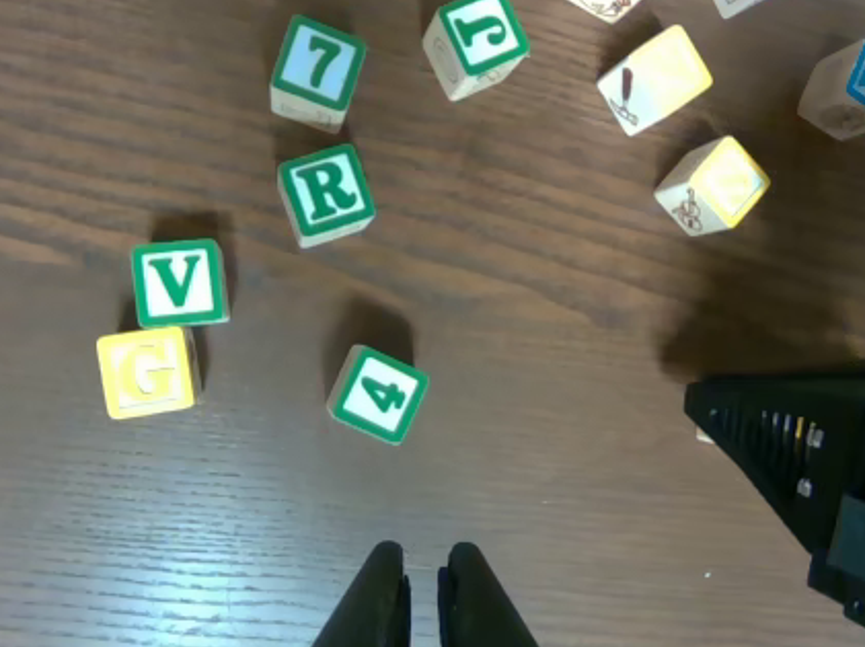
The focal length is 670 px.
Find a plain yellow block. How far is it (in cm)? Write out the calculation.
Pixel: (148, 354)
Opposite edges: (103, 379), (193, 366)
Size in the image = √((193 - 103)² + (379 - 366)²) = 91 px
Physical size ≈ 3.1 cm
Distance = focal length · physical size / size in the image = 670 · 3.1 / 91 = 22.8 cm
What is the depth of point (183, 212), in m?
0.27
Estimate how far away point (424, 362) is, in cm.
29.4
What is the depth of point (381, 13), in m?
0.29
